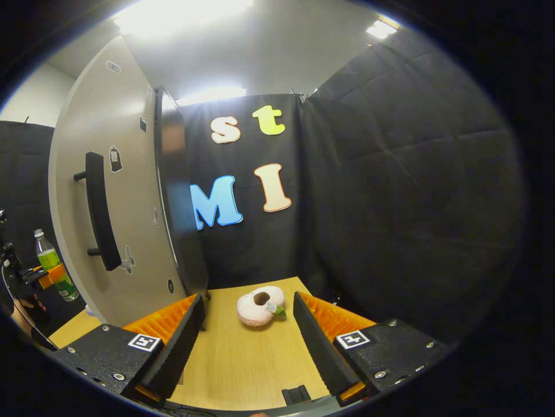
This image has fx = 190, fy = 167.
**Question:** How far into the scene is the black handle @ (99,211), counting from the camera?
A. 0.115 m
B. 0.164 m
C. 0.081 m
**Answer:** A

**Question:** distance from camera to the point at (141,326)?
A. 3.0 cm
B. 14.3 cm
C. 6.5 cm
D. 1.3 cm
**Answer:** C

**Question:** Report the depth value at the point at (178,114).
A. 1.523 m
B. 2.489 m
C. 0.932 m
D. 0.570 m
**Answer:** D

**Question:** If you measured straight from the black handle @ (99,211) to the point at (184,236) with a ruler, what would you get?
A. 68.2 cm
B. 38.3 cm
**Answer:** B

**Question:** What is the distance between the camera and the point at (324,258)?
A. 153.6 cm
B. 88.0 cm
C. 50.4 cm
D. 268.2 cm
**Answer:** B

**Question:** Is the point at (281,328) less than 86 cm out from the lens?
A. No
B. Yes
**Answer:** B

